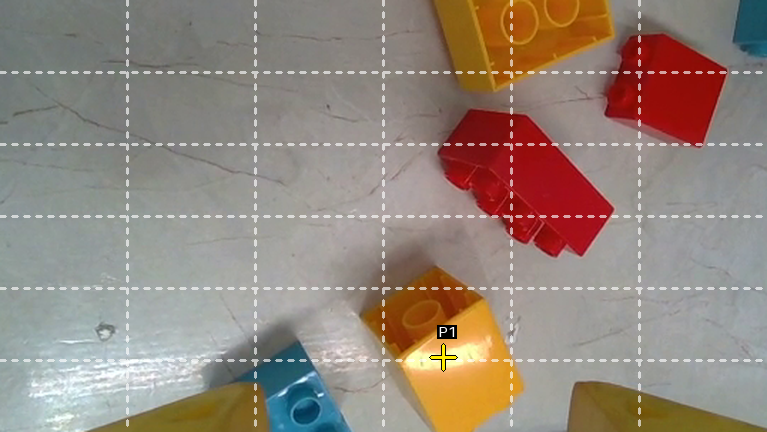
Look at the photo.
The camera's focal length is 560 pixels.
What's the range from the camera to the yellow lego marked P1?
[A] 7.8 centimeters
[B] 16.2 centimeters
[B] 16.2 centimeters
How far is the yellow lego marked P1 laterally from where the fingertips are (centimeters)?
0.8 centimeters to the right.
